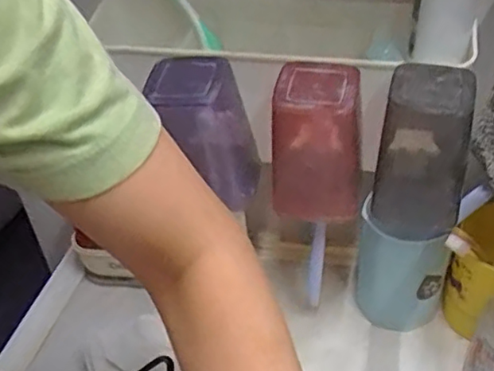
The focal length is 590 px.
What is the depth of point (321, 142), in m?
0.385
